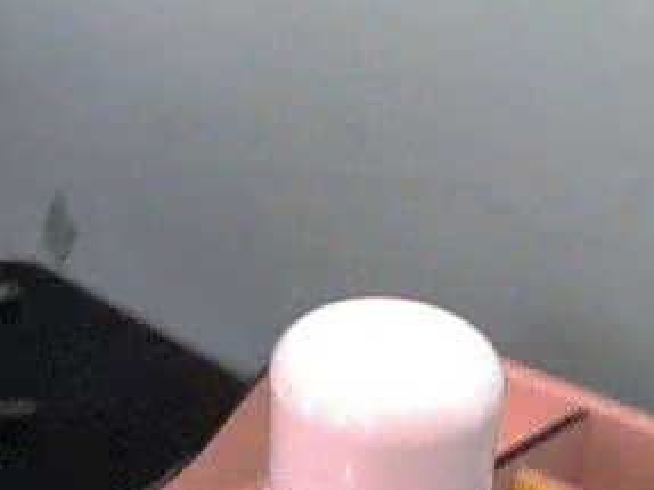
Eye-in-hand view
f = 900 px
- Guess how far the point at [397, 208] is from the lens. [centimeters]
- 54.2 centimeters from the camera.
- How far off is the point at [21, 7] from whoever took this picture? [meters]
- Close to 0.840 meters.
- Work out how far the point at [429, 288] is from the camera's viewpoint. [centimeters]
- Looks like 53.5 centimeters.
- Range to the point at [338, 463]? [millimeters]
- That's 114 millimeters.
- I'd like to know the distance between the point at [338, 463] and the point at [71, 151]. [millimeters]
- Looks like 761 millimeters.
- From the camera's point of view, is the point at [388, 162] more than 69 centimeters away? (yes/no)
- no
